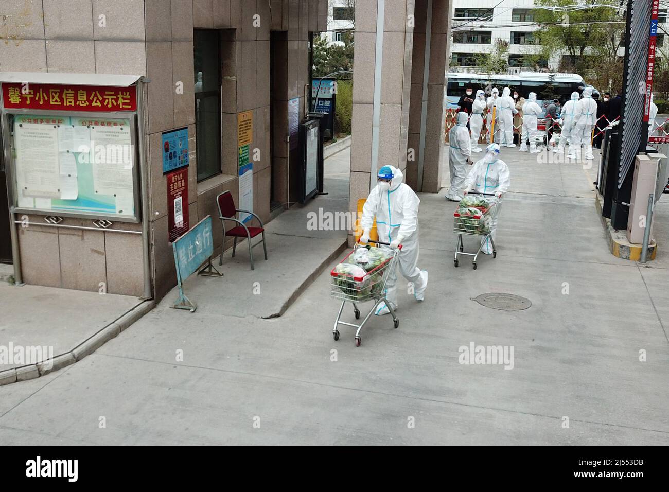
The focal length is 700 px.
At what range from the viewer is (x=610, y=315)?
9.08 metres

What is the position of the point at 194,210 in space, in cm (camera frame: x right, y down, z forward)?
(-195, -49, 979)

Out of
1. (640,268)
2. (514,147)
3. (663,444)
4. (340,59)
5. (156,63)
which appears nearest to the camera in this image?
(663,444)

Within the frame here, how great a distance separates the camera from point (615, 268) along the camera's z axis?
11047 millimetres

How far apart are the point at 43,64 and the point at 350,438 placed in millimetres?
5938

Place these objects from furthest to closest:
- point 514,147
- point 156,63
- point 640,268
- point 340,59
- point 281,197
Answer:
point 340,59 > point 514,147 > point 281,197 > point 640,268 > point 156,63

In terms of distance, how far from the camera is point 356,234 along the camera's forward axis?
984 cm

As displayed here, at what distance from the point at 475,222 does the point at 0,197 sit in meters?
6.82

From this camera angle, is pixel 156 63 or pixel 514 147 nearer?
pixel 156 63

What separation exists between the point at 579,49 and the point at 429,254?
56.4 metres

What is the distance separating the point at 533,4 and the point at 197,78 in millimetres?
65030

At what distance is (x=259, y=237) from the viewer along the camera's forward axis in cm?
1196

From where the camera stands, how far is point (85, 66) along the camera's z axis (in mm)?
8445

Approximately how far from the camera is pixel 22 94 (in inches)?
340

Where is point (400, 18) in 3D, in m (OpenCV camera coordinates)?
(1.00, -3.49, 10.73)

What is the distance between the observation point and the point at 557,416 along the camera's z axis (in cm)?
648

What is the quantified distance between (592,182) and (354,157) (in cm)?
934

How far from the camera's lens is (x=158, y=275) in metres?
8.89

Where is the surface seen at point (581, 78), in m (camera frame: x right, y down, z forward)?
(13.34, -9.06, 37.91)

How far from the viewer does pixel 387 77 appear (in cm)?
1095

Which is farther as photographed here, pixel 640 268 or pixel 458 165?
pixel 458 165

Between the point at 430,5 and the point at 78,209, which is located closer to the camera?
the point at 78,209

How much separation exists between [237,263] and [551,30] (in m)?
57.6
